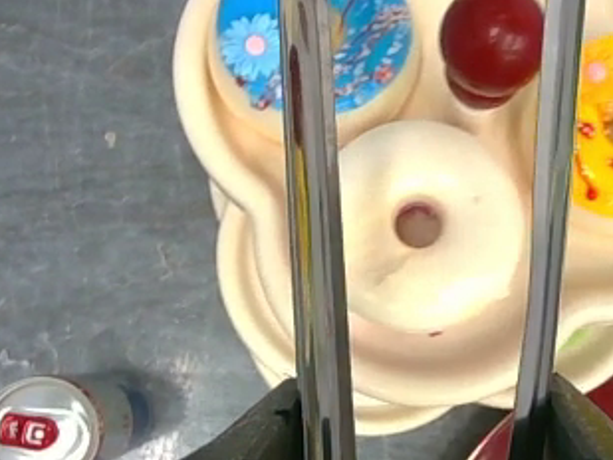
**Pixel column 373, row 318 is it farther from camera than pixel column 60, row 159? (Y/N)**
N.

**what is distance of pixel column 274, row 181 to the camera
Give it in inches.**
10.7

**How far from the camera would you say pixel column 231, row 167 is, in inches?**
10.6

